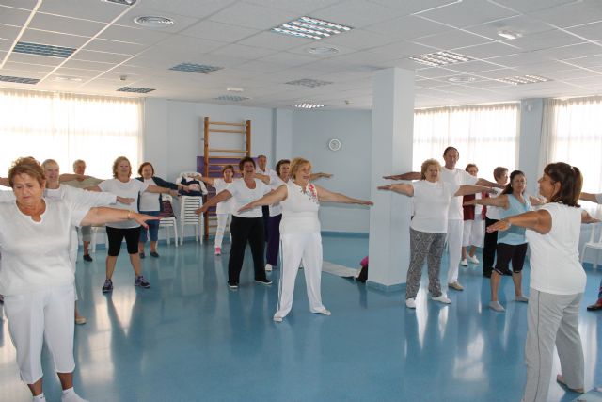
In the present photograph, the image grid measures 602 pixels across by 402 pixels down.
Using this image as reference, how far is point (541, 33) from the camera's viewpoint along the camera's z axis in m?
4.33

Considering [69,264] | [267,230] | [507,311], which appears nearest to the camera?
[69,264]

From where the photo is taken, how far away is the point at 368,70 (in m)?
6.16

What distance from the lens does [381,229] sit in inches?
235

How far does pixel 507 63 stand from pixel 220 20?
3487mm

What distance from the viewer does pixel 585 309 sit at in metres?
5.38

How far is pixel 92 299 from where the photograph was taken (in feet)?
17.6

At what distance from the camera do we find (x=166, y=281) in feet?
20.5

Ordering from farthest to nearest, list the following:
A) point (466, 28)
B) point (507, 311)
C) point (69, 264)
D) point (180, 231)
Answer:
1. point (180, 231)
2. point (507, 311)
3. point (466, 28)
4. point (69, 264)

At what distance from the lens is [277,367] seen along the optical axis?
3.66 metres

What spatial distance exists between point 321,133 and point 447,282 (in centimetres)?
573

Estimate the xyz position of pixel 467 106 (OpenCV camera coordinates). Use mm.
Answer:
(3361, -1893, 9609)

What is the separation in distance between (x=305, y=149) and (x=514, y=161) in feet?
14.9

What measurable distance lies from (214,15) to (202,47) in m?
1.19

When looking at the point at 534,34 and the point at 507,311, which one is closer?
the point at 534,34

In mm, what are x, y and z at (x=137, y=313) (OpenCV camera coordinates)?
(-1680, 1152, 4914)

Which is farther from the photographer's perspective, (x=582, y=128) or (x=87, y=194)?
(x=582, y=128)

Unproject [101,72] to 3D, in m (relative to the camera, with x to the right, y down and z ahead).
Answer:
(-2.81, -1.80, 6.70)

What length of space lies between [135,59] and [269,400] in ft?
14.4

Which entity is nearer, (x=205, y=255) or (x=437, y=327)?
(x=437, y=327)

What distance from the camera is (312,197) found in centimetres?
473

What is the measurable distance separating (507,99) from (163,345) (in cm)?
735

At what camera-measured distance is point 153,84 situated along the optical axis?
25.1 ft
